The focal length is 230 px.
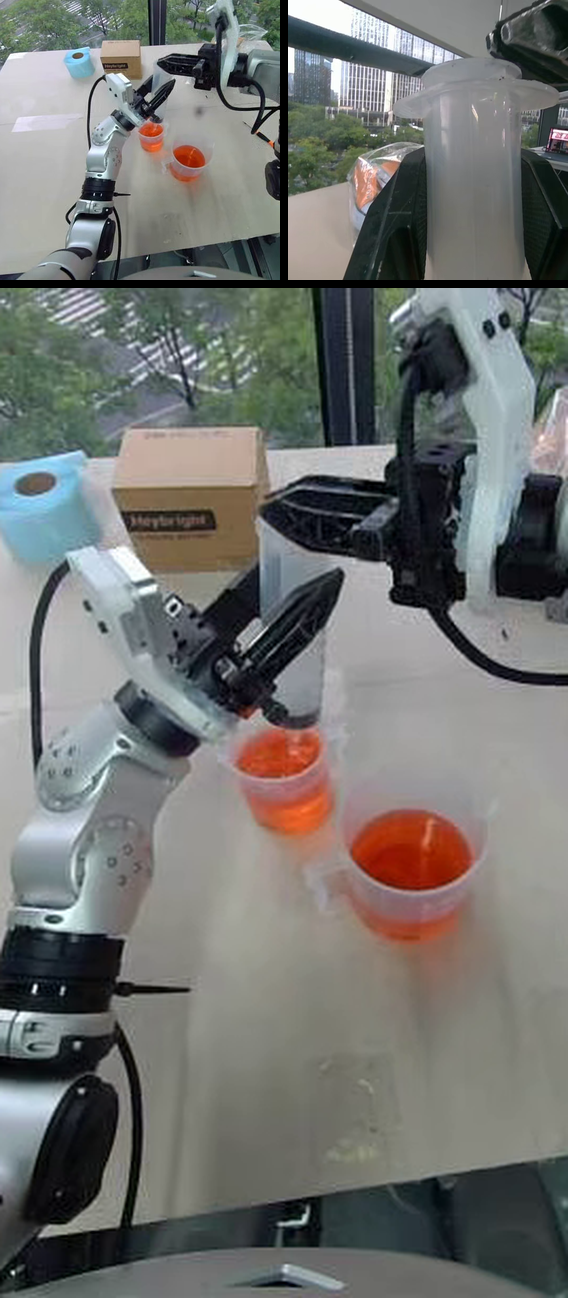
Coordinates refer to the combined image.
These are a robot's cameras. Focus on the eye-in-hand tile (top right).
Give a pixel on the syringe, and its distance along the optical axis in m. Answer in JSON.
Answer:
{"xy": [473, 175], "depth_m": 0.074}

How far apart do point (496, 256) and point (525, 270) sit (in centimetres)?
1.5

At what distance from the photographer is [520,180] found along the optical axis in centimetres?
7.7

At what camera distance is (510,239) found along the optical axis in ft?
0.240

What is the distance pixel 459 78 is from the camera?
8.0cm

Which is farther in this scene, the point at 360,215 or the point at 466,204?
the point at 360,215

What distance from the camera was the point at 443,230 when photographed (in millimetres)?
79

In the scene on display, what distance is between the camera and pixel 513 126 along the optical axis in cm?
7.7

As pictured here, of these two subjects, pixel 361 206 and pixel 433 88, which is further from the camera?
pixel 361 206

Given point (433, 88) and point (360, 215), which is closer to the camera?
point (433, 88)

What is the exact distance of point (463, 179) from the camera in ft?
0.245

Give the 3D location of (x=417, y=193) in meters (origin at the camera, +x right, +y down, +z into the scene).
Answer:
(-0.003, 0.016, 0.071)

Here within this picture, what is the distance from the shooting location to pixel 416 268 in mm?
68

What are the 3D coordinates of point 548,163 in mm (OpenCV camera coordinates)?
(41, 8, 75)

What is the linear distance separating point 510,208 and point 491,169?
15mm

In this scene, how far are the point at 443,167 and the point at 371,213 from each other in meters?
0.027

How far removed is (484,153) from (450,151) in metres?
0.011

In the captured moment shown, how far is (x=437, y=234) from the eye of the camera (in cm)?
8.1
